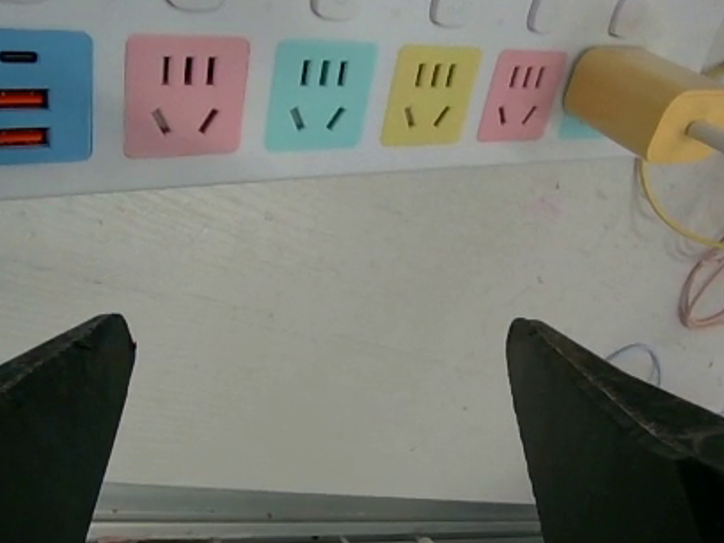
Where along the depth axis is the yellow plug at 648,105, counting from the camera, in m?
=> 0.233 metres
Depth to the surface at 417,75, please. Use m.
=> 0.223 metres
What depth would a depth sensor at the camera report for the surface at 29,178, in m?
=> 0.175 metres
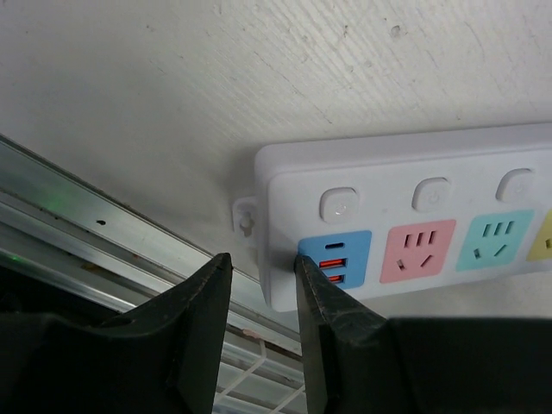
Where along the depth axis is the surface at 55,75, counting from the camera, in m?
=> 0.122 metres
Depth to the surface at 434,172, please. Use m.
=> 0.137 metres
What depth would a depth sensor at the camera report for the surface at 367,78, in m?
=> 0.142 metres
